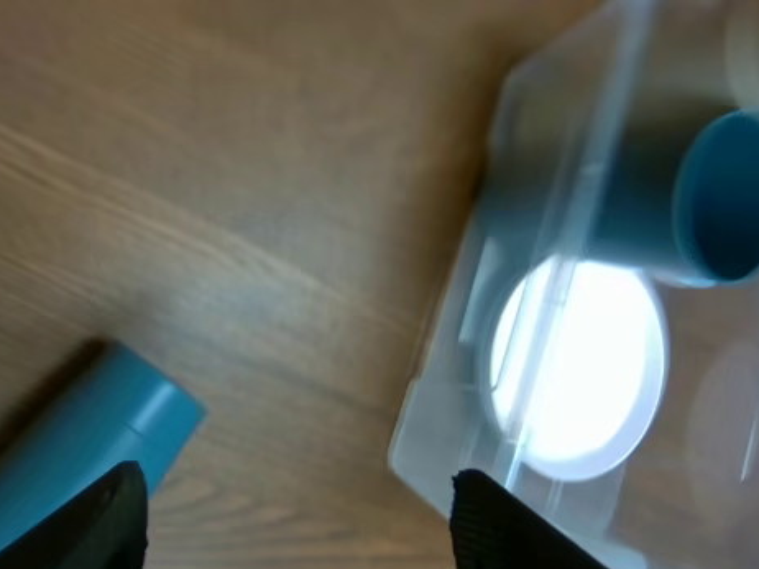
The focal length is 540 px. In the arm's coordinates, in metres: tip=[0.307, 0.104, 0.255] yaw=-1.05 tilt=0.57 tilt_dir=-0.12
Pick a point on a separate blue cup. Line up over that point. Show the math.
Separate blue cup: pixel (722, 165)
Spot straight below the gripper: (152, 346)
Error right in the picture ~ 0.310 m
Error up in the picture ~ 0.114 m
Picture right, in the arm's axes = (cos(yaw), sin(yaw)) = (cos(-1.05), sin(-1.05)) = (0.498, -0.867)
Picture up, in the arm's axes = (-sin(yaw), cos(yaw)) = (0.867, 0.498)
Move = error right * picture right + error up * picture up = 0.310 * (0.498, -0.867) + 0.114 * (0.867, 0.498) = (0.253, -0.212) m
New position = tip + move = (0.307, 0.104) + (0.253, -0.212) = (0.560, -0.108) m
Length of the move = sqrt(0.253**2 + (-0.212)**2) = 0.330 m
Already lined up (within 0.02 m)? 0.330 >= 0.02, so no
